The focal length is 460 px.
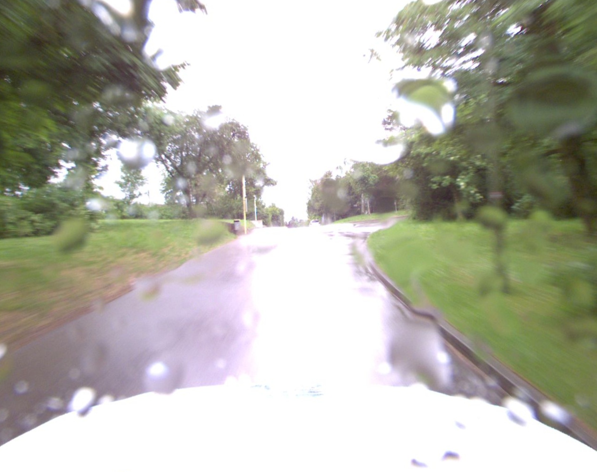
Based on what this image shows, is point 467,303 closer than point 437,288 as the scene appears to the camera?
Yes

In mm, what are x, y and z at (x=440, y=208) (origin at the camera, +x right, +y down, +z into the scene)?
(7277, -1470, 24153)

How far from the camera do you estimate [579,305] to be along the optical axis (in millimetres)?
4743

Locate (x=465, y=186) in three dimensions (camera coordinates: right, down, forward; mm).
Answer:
(7379, -2236, 20725)

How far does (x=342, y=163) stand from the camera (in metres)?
53.2

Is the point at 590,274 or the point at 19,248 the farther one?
the point at 19,248

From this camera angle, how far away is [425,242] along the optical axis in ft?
43.2

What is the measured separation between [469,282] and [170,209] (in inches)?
1669

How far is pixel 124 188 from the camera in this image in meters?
44.1

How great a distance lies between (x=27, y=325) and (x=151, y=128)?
58.4 ft

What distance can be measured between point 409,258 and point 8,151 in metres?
8.60

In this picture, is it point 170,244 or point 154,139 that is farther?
point 154,139

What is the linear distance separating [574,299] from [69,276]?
25.6 ft

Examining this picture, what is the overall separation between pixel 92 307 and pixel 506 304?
5.96m

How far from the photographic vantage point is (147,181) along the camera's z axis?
144 ft

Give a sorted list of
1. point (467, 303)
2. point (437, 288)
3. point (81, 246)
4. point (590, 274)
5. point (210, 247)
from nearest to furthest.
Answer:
point (590, 274) < point (467, 303) < point (437, 288) < point (81, 246) < point (210, 247)

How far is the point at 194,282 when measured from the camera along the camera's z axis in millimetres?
9453

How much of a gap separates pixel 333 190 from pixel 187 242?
41.8m

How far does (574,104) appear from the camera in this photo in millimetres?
9627

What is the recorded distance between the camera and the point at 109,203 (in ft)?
138

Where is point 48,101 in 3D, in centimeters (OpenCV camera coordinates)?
(-535, -283, 943)

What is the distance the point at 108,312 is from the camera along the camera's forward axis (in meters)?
6.79

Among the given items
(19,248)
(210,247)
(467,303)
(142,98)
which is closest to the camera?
(467,303)
